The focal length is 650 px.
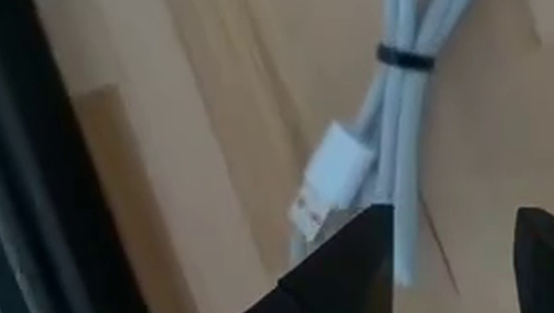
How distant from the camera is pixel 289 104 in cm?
16.9

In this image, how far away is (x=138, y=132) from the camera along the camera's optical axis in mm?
190

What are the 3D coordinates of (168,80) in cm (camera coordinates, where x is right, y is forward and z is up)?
(-2.8, 18.2, 2.1)

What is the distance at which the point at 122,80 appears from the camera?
7.40 inches

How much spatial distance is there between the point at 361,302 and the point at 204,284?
0.128 m

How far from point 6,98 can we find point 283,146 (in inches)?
3.00

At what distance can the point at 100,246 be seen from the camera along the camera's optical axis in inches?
7.85

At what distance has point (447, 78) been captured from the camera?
0.150 m

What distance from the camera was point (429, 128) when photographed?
0.155 metres

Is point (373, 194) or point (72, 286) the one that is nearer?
point (373, 194)

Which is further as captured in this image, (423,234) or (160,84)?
(160,84)

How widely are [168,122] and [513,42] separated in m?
0.095

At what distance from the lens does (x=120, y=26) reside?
0.184 m

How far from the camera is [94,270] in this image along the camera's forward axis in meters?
0.198

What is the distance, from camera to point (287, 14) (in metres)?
0.163

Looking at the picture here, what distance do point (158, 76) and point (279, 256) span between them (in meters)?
0.059

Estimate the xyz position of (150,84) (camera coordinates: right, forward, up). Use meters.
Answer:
(-0.033, 0.185, 0.020)

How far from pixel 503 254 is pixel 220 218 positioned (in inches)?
3.07

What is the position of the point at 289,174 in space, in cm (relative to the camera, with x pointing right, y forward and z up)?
(0.4, 17.4, -0.5)

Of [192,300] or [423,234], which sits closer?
[423,234]

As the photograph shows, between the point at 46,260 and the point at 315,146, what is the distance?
0.085m
